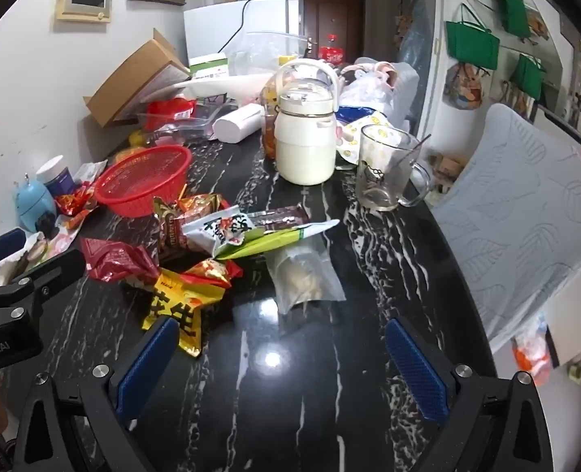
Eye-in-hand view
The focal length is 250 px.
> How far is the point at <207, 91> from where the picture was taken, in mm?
around 625 mm
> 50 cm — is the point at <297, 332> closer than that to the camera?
yes
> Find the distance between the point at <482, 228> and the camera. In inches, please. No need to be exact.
around 18 in
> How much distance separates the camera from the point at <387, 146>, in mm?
around 280 mm
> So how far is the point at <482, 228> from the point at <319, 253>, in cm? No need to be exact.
around 46 cm
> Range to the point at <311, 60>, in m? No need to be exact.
around 0.28 m
